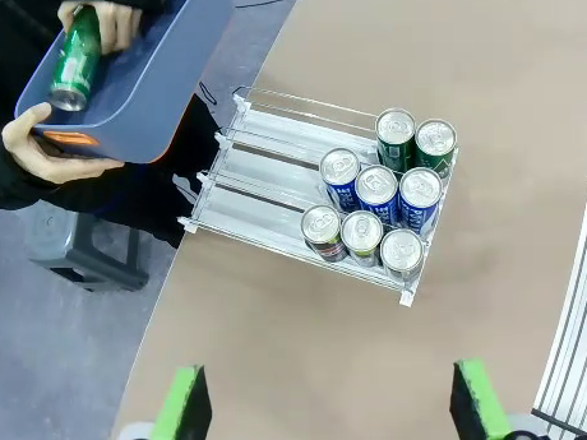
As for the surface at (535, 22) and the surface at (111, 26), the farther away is the surface at (535, 22).
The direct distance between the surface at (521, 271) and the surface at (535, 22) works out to 18.4 inches.
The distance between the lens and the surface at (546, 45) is 27.3 inches.
